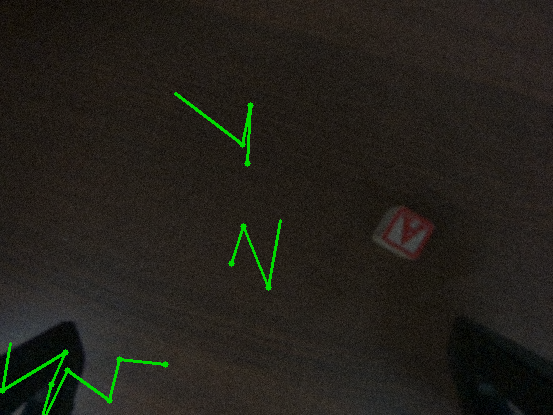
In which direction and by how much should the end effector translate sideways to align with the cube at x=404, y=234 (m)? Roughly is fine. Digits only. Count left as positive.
-0.10
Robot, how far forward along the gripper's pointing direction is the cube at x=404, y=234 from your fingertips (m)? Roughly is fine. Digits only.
0.16
